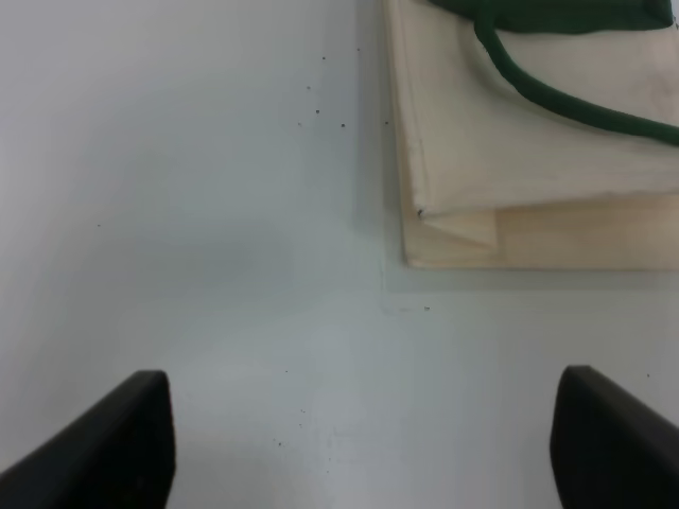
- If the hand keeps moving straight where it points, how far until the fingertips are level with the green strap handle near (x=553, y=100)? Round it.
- Approximately 34 centimeters.
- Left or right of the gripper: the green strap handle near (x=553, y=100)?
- Right.
